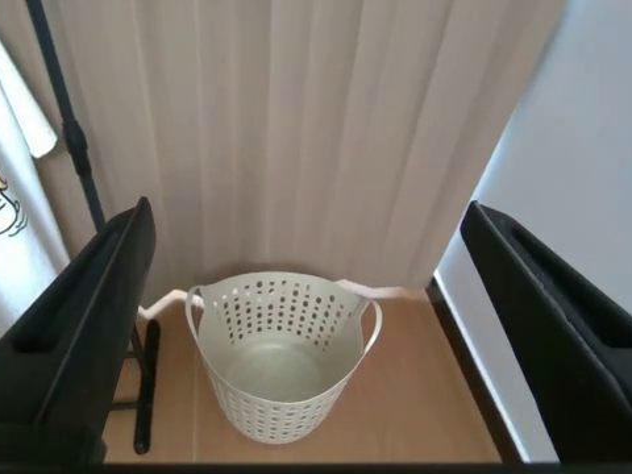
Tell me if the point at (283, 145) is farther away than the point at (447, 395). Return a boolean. false
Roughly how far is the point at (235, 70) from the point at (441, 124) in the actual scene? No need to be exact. In the real scene, the point at (235, 70) and the point at (441, 124) are separated by 528 millimeters, point to point.
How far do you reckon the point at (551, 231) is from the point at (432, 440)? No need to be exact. Going straight from the point at (551, 231) to the point at (432, 440) covers 637 millimeters.
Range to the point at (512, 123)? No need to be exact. Along the camera's viewing axis, the point at (512, 123) is 1104 millimeters out.
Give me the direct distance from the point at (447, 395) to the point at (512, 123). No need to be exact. Measured point to point, the point at (447, 395) and the point at (512, 123) are 786 millimeters apart.
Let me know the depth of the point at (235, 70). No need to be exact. The estimated depth of the point at (235, 70) from the camera is 875 millimeters.
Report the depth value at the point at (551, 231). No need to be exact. The depth of the point at (551, 231) is 991 millimeters.
